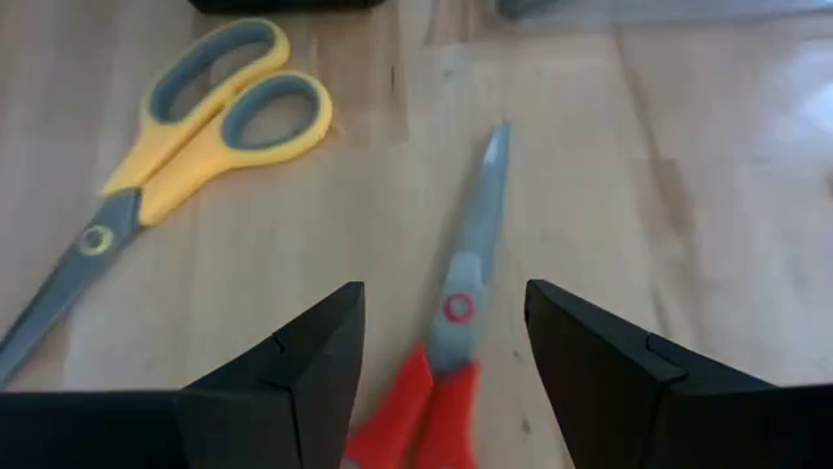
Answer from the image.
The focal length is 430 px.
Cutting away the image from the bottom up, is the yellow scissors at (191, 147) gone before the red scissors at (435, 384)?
no
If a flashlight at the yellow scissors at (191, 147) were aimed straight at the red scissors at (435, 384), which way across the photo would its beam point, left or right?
right
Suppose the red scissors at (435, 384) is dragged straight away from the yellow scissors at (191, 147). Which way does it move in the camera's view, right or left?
right
